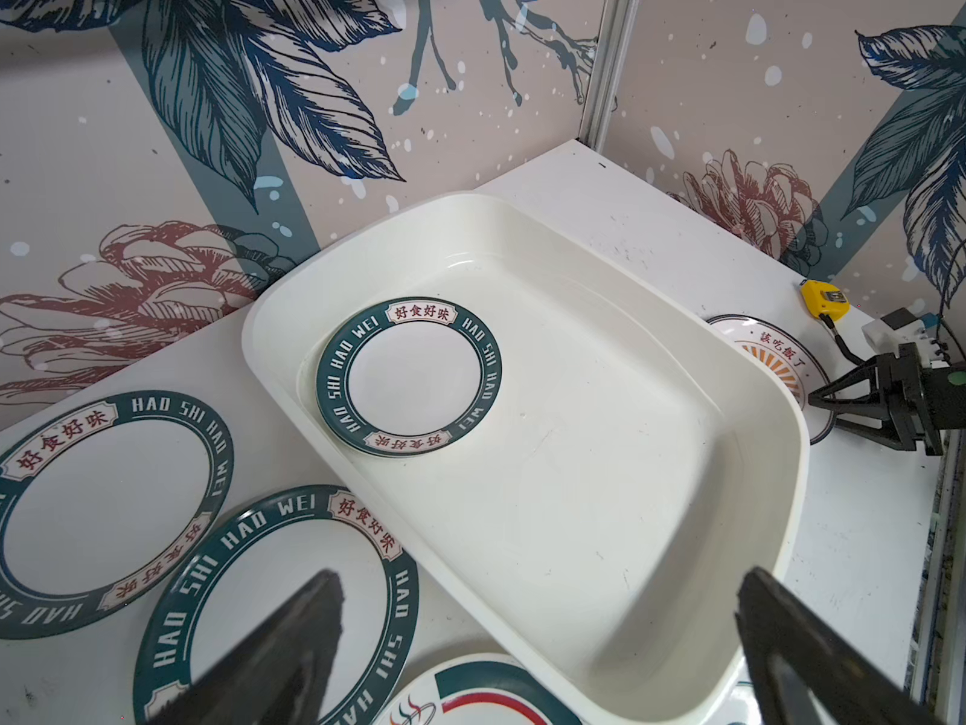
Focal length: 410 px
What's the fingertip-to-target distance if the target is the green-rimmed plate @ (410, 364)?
I estimate 36.3 centimeters.

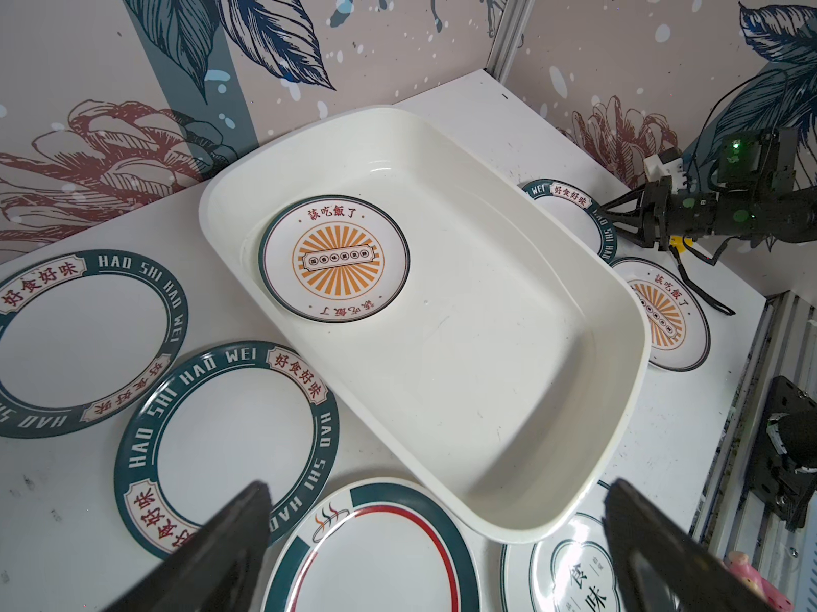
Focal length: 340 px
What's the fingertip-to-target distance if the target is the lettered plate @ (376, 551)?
I estimate 27.3 centimeters.

